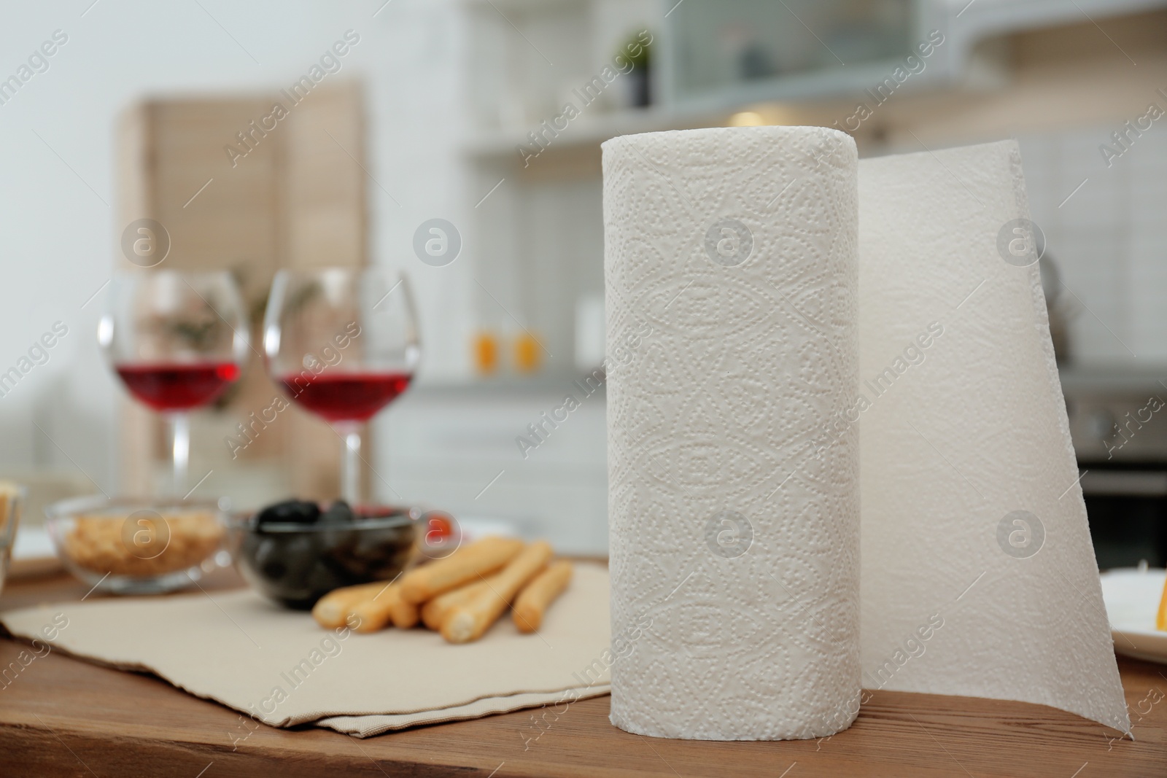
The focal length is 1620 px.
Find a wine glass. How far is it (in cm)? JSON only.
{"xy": [341, 349], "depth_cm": 105.8}
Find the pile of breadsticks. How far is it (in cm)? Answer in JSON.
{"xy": [456, 591], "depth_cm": 91.2}
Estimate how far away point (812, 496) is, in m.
0.723
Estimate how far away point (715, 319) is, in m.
0.715
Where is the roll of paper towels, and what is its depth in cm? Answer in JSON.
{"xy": [734, 431], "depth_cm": 71.5}
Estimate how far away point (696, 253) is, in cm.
71.6
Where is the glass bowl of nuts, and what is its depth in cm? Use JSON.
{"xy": [138, 542], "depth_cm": 103.7}
